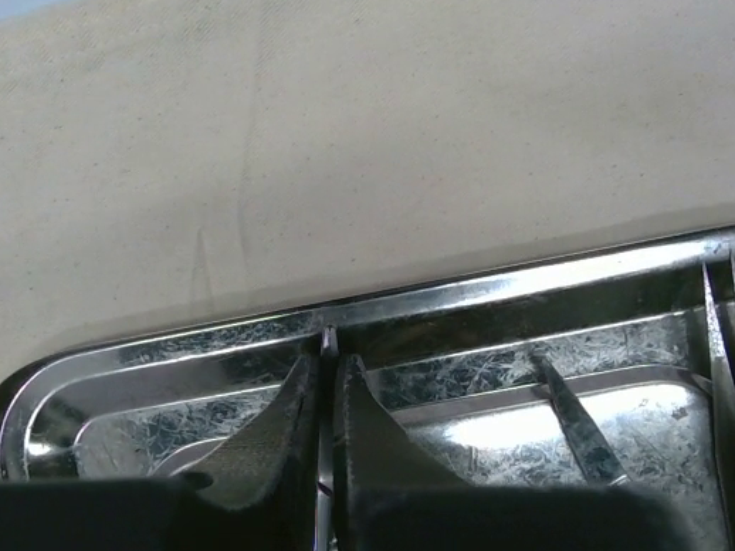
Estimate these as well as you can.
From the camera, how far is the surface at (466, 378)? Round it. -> 14 centimeters
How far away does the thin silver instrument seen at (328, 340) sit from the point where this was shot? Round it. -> 14 centimeters
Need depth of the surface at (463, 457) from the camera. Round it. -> 15 centimeters
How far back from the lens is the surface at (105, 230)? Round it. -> 15 centimeters
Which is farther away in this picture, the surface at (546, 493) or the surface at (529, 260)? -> the surface at (529, 260)
